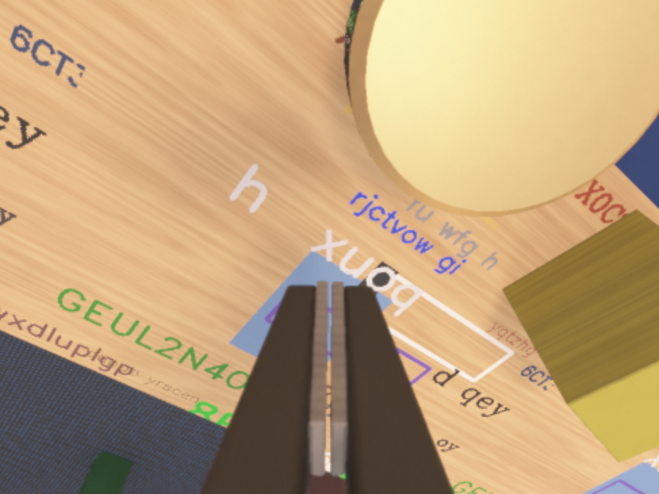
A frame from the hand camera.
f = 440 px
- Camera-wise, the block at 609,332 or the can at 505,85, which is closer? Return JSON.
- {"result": "can"}
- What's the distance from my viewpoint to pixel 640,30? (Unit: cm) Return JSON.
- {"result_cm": 10.3}
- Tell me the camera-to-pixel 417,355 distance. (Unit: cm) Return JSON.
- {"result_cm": 20.9}
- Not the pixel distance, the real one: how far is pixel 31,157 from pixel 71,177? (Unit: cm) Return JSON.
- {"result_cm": 1.4}
